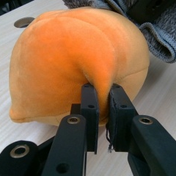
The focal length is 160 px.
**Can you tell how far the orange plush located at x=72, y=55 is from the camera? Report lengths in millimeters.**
91 millimeters

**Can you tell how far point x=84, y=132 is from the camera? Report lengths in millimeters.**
63 millimeters

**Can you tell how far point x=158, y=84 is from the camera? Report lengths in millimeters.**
220 millimeters

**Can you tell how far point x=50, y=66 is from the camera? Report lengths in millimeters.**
94 millimeters

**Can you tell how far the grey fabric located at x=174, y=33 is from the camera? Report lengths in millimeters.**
137 millimeters

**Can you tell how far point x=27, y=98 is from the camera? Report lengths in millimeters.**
114 millimeters

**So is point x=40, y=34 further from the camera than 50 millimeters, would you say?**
yes

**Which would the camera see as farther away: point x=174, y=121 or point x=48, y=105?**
point x=174, y=121

